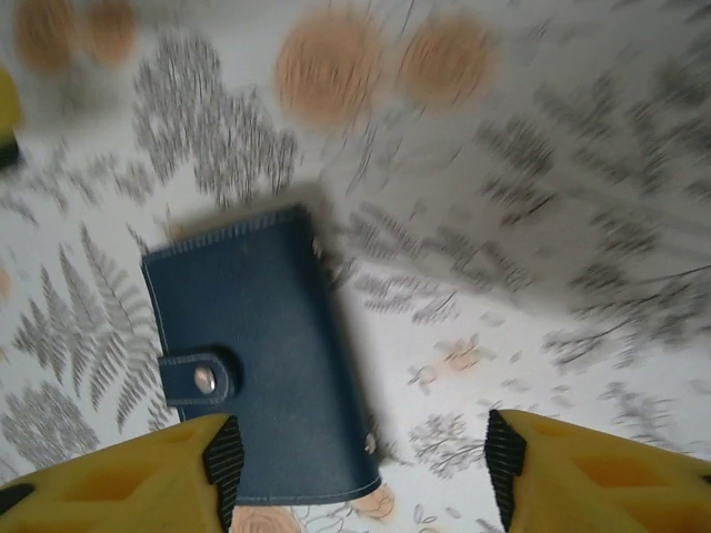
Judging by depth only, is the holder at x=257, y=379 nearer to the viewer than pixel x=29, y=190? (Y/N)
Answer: Y
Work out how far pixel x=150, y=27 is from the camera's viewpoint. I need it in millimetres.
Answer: around 177 millimetres
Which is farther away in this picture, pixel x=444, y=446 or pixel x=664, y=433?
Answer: pixel x=444, y=446
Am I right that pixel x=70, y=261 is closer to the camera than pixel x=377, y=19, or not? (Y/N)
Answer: N
